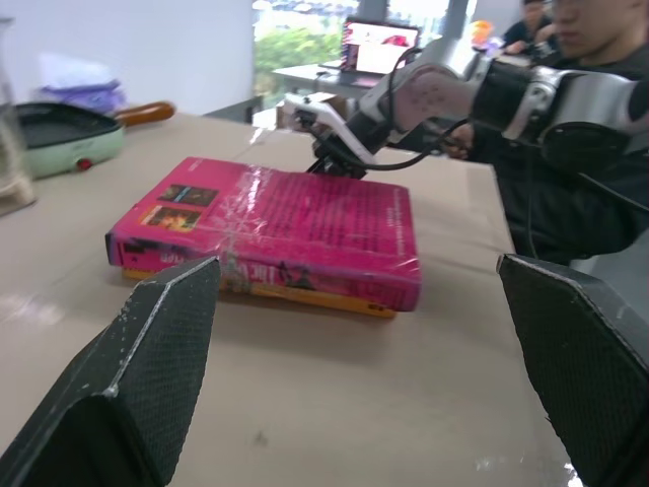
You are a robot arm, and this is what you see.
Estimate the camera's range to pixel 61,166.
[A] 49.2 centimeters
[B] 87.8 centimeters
A
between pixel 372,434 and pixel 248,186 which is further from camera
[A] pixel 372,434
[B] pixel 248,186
B
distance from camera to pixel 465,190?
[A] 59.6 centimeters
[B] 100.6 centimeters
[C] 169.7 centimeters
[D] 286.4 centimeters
A
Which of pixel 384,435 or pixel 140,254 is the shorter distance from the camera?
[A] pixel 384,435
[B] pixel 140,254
A
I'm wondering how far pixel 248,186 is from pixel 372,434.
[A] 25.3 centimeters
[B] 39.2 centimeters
A
